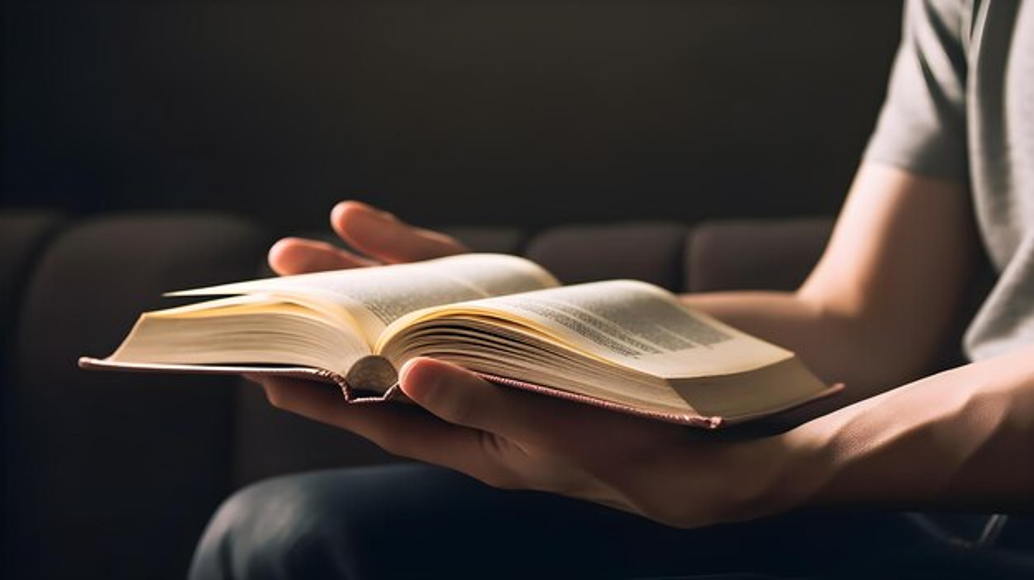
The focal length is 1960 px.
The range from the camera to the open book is 0.655 m.
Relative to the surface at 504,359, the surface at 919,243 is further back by 0.298 m.
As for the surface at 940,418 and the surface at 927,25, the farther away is the surface at 927,25.
